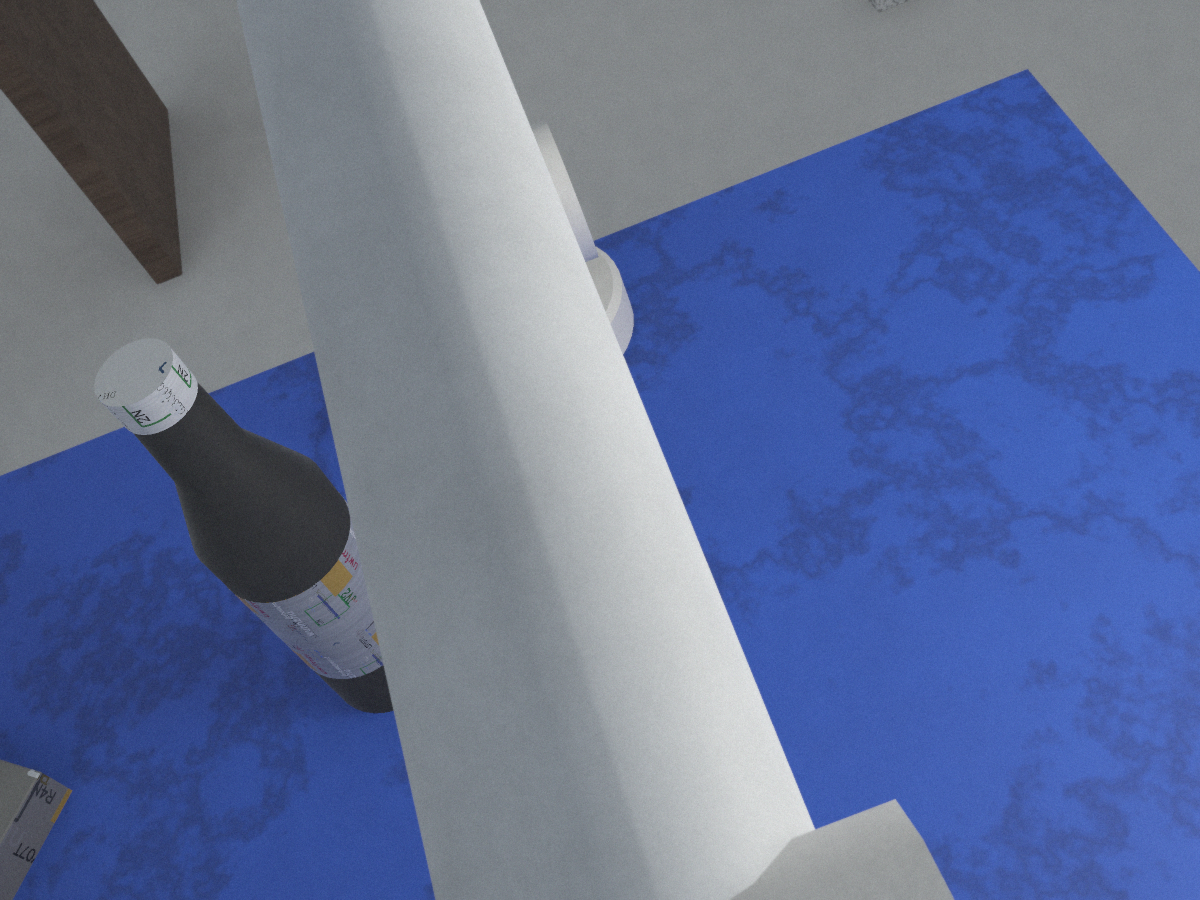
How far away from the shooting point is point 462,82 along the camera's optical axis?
24.9cm

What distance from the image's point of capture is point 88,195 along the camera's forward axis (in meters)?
1.744

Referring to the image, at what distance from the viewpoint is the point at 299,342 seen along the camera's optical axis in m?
1.744

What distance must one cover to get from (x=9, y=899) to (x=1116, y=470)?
1.825 feet

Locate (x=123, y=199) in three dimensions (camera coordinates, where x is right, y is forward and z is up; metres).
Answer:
(-0.674, 1.764, 0.354)

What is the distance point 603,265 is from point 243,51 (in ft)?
5.757

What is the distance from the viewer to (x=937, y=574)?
567 millimetres

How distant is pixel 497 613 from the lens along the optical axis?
7.05 inches

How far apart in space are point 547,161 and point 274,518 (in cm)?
22.5

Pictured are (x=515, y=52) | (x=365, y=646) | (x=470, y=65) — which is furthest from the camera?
(x=515, y=52)

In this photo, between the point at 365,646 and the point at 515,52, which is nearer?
the point at 365,646

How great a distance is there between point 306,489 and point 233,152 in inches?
66.77

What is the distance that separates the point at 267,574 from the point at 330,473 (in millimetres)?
207

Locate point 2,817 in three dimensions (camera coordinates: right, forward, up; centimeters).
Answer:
(-28.2, 58.8, -17.3)

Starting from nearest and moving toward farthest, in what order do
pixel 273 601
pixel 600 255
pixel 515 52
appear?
1. pixel 273 601
2. pixel 600 255
3. pixel 515 52

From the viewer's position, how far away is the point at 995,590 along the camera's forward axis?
55.5 centimetres

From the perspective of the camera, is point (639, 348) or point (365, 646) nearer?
point (365, 646)

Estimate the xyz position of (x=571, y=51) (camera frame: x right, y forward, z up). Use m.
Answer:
(-0.045, 1.963, 0.628)

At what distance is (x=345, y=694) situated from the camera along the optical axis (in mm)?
587

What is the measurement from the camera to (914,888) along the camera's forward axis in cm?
14.5

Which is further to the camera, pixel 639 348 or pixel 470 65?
pixel 639 348

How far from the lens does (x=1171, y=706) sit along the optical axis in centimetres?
50.8

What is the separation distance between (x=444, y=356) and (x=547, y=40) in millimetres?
1901
